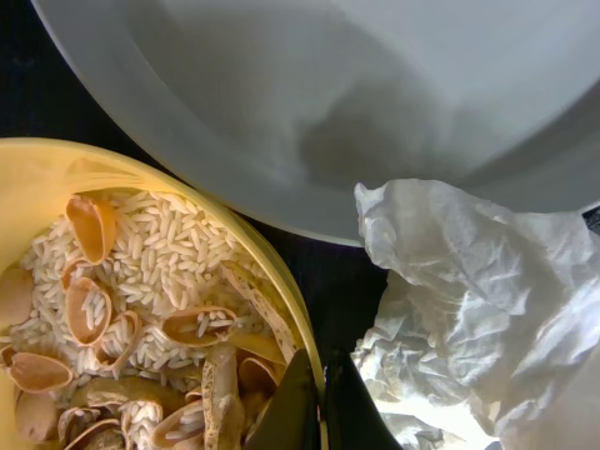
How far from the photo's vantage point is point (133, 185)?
119mm

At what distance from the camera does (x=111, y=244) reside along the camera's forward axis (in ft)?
0.404

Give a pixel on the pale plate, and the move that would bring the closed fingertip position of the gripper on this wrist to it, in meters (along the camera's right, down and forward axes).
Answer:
(428, 101), offset (0.030, -0.068, 0.016)

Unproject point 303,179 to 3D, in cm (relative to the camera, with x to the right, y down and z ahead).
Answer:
(0.1, -1.3, 12.0)

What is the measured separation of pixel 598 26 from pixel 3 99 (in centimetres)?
17.5

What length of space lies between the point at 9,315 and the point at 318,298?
3.77 inches

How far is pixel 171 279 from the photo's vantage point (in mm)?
123

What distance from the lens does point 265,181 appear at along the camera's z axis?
11.7cm

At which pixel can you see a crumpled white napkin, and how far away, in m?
(514,326), 0.078 m

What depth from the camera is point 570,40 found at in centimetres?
10.3

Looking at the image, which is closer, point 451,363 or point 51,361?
point 451,363

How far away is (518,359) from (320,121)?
7.8cm

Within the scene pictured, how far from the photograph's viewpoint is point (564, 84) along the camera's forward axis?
0.105 m

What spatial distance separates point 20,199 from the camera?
4.66 inches

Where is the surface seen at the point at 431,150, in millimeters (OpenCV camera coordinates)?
(38, -21, 114)

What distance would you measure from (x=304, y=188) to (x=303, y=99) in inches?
1.00

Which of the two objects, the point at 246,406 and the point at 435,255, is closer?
the point at 435,255

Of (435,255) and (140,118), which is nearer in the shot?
(435,255)

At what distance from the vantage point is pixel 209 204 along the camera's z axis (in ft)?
0.340
